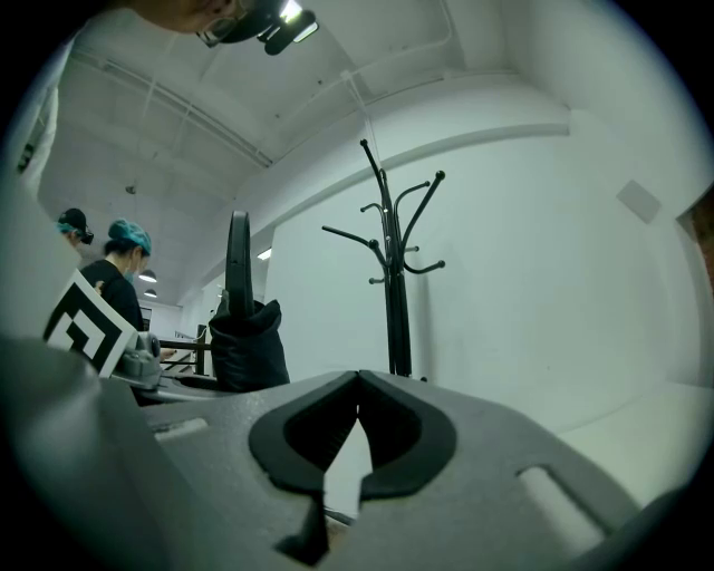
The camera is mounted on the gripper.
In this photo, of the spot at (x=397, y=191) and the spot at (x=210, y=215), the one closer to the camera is the spot at (x=397, y=191).
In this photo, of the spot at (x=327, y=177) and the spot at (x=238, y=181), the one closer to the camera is the spot at (x=327, y=177).
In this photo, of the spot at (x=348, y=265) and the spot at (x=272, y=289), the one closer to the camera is the spot at (x=348, y=265).
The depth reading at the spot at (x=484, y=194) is 61 cm.
